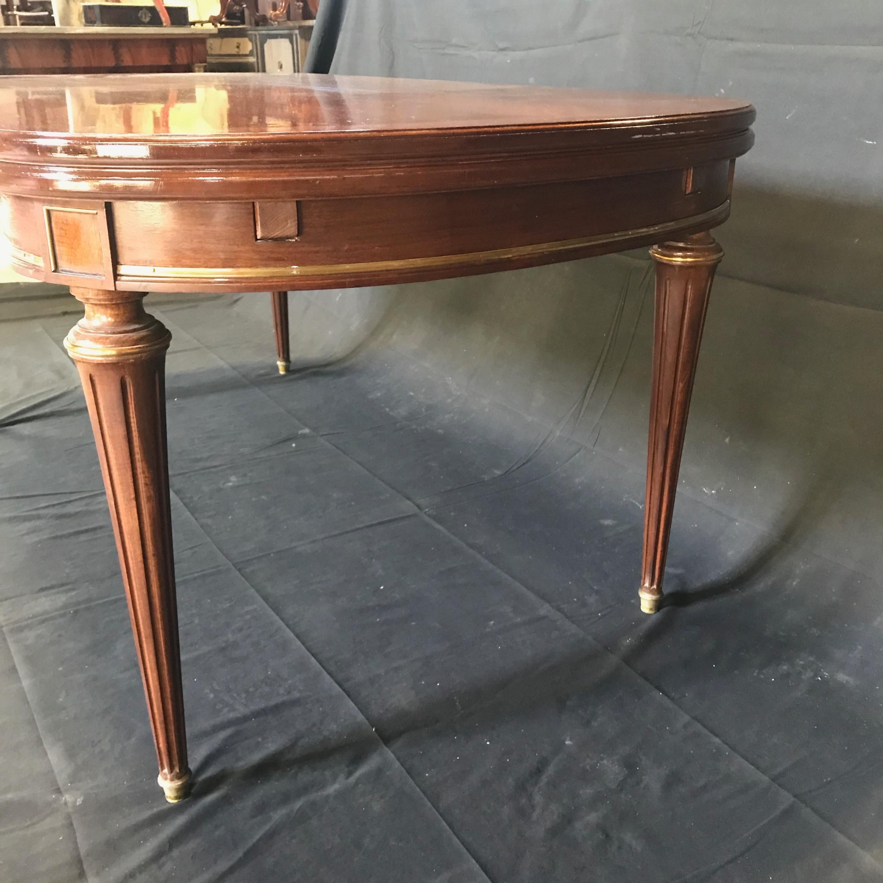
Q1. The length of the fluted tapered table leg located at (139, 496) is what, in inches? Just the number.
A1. 22.8

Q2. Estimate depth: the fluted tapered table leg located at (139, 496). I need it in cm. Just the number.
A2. 151.0

